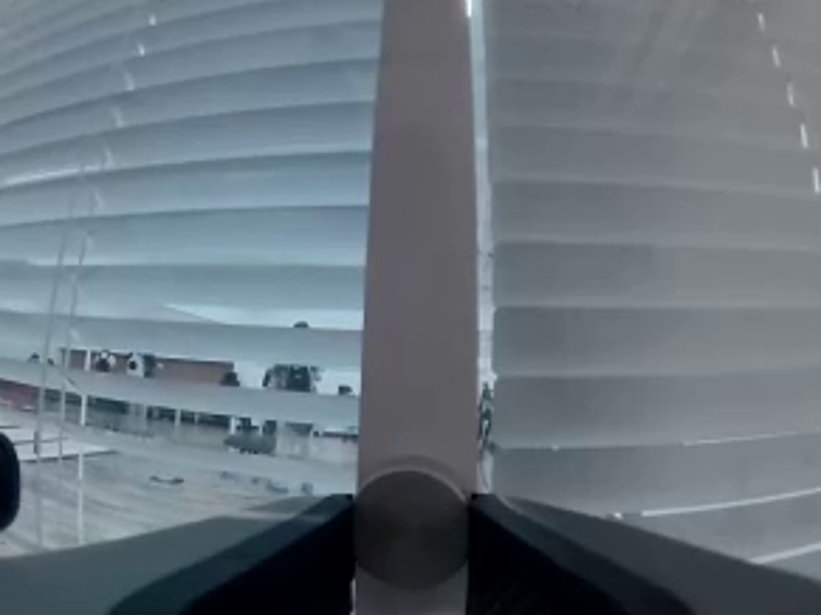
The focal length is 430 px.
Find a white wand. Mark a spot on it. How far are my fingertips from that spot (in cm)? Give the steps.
Where the fingertips would meet: at (380, 489), depth ~ 10.7 cm
White wand: at (418, 280), depth ~ 11.6 cm
Forward = object depth - fingertip depth = 11.6 - 10.7 = 0.9 cm
Right of the fingertips ~ 1.0 cm
Down from the fingertips ~ -5.5 cm
Total distance = sqrt(forward**2 + right**2 + down**2) = sqrt(0.9**2 + 1.0**2 + (-5.5)**2) = 5.7 cm
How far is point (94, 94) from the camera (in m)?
0.20
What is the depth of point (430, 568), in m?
0.10
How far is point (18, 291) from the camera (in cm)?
17.4
